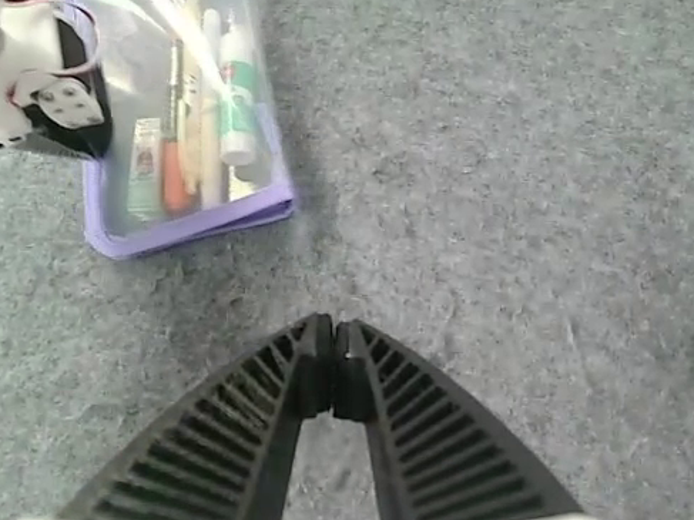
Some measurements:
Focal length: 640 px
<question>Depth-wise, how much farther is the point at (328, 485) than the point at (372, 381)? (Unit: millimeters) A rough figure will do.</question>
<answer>It's 197 millimeters deeper.</answer>
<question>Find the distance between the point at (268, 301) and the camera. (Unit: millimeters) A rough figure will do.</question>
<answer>I'd estimate 345 millimeters.</answer>
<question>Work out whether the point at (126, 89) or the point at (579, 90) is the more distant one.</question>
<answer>Probably the point at (126, 89).</answer>
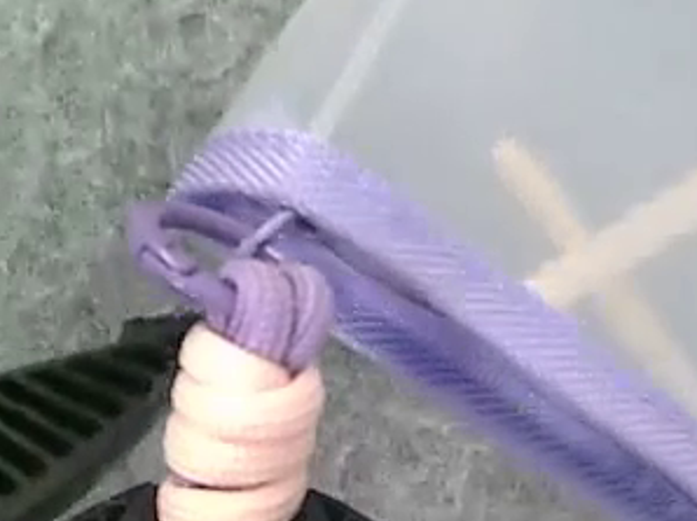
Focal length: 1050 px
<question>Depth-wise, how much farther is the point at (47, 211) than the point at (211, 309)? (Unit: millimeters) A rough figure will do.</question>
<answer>It's 155 millimeters deeper.</answer>
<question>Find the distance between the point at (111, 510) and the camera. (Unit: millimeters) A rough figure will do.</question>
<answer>I'd estimate 121 millimeters.</answer>
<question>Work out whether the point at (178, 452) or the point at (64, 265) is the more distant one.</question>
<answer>Probably the point at (64, 265).</answer>
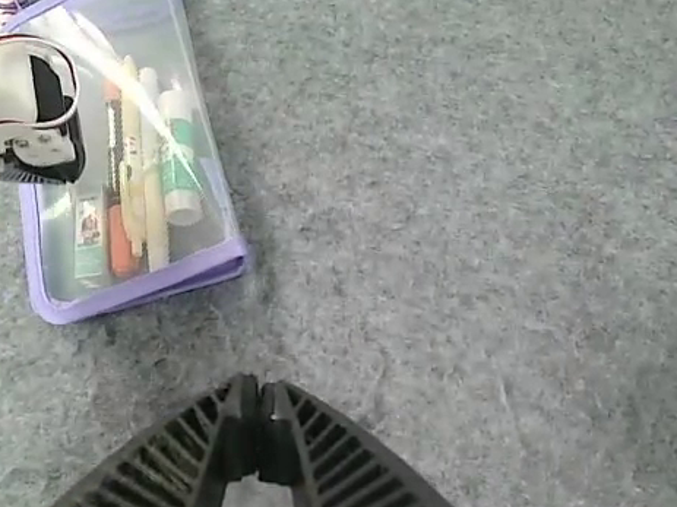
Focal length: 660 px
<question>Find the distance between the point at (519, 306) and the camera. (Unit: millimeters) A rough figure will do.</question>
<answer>I'd estimate 332 millimeters.</answer>
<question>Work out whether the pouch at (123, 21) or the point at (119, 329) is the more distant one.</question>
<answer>Probably the pouch at (123, 21).</answer>
